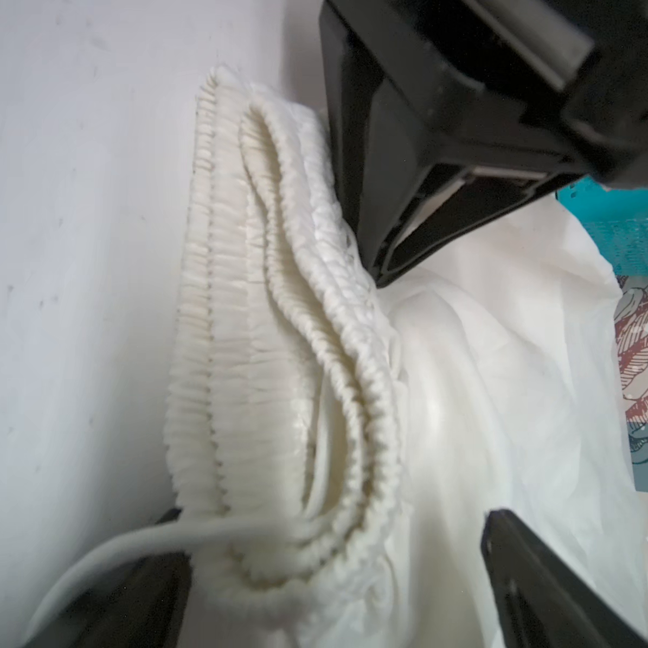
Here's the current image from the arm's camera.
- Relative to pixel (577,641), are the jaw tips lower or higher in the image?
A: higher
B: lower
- A
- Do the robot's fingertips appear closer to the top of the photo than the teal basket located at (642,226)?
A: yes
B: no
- B
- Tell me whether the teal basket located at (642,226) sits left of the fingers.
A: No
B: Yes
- A
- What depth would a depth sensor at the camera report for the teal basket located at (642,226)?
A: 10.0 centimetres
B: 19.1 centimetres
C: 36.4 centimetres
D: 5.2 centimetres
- C
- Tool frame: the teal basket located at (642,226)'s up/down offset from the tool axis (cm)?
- 0.3 centimetres up
